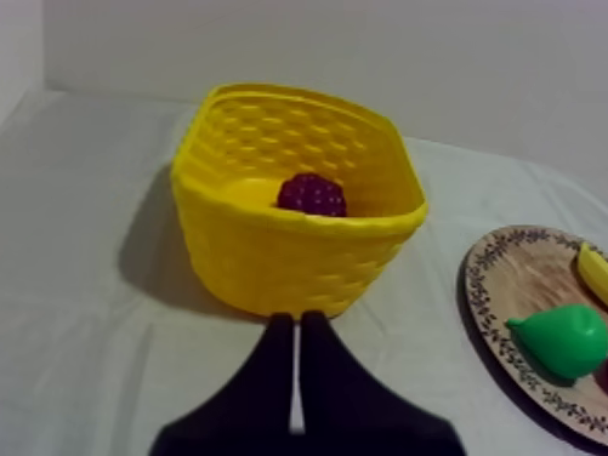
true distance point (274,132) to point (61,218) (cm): 24.2
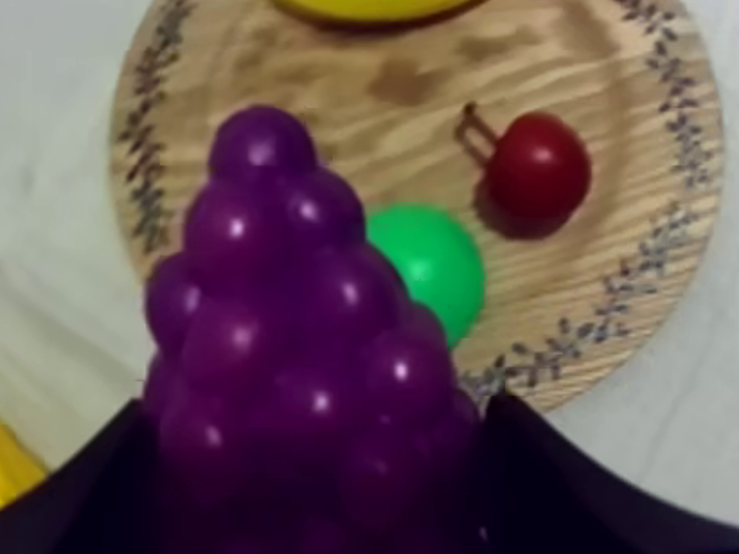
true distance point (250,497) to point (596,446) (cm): 24.9
